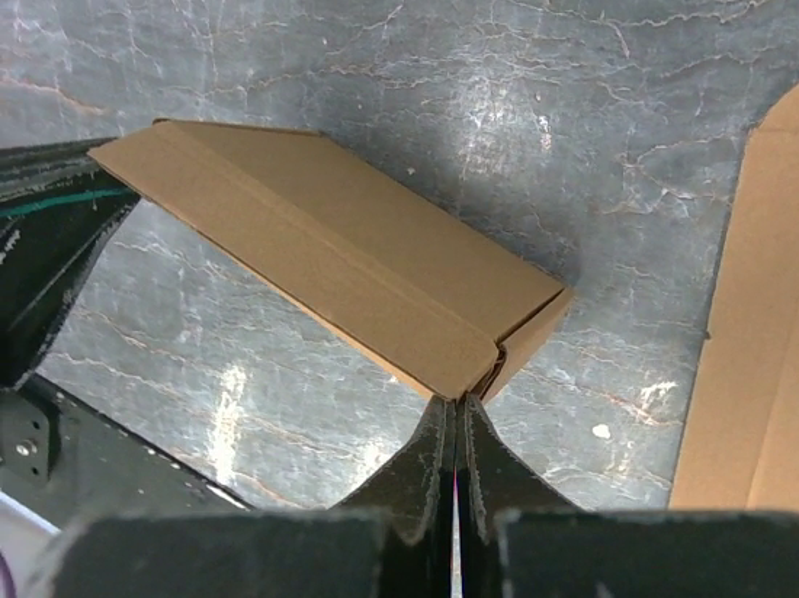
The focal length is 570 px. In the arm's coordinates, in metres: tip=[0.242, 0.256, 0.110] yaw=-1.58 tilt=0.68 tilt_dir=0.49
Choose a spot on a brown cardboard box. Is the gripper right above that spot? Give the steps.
Brown cardboard box: pixel (451, 311)
Where the gripper would land: (539, 316)
Offset right in the picture ≈ -0.007 m
Offset up in the picture ≈ 0.022 m
Picture right, in the arm's axes = (cos(yaw), sin(yaw)) = (cos(-1.58), sin(-1.58)) = (-0.009, -1.000)
Picture up, in the arm's axes = (-sin(yaw), cos(yaw)) = (1.000, -0.009)
Move = offset right × picture right + offset up × picture up = -0.007 × (-0.009, -1.000) + 0.022 × (1.000, -0.009) = (0.022, 0.007) m
Goal = tip + move = (0.242, 0.256) + (0.022, 0.007) = (0.264, 0.263) m
Distance to move = √(0.022² + 0.007²) = 0.023 m
Lined up (within 0.02 m)? 0.023 ≥ 0.02, so no
